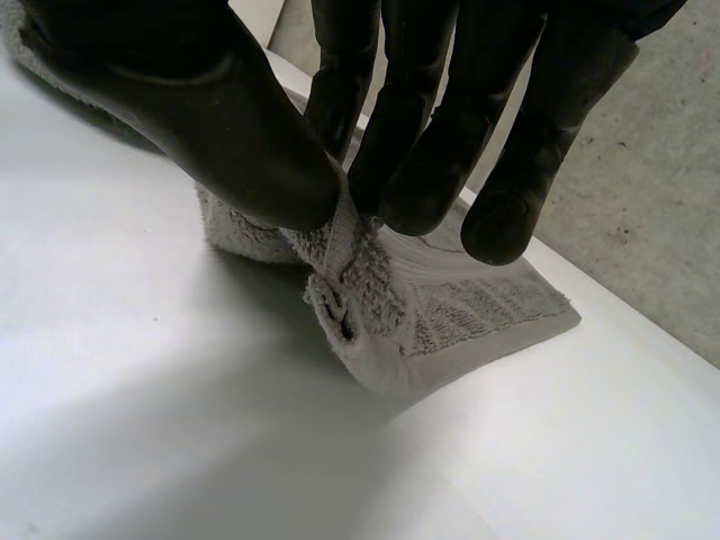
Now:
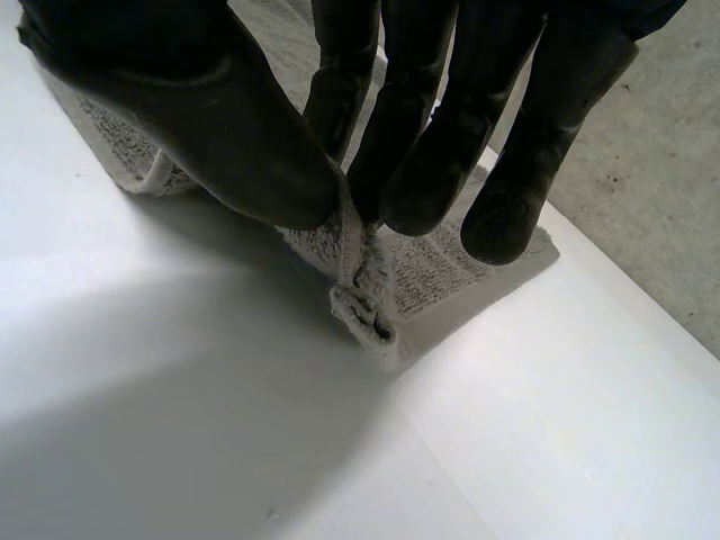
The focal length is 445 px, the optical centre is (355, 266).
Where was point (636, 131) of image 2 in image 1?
[639, 183]
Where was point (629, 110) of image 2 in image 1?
[629, 165]
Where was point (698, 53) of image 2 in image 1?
[685, 109]
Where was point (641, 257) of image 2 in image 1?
[666, 304]
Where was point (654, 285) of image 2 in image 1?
[683, 331]
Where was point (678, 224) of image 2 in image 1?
[698, 269]
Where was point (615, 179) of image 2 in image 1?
[626, 230]
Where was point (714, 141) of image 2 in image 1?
[718, 187]
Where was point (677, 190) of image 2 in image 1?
[690, 236]
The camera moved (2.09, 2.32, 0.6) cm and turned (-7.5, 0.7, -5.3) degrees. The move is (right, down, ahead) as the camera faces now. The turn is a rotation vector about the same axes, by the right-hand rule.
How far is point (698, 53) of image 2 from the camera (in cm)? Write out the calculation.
In image 1: (685, 109)
Lens distortion: small
Corrected for the turn = (685, 109) rotated by (7.5, -0.7, 5.3) degrees = (710, 75)
Shift in y = 75 − 53 = 22 px
Pixels from centre = 75 − 266 = -191 px
Depth = (focal length × move down − pixels from centre × move ahead) ÷ shift = (445 × 2.32 − (-191) × 0.6) ÷ 22 = (1032.4 − (-114.6)) ÷ 22 = 1147 ÷ 22 = 52.1 cm
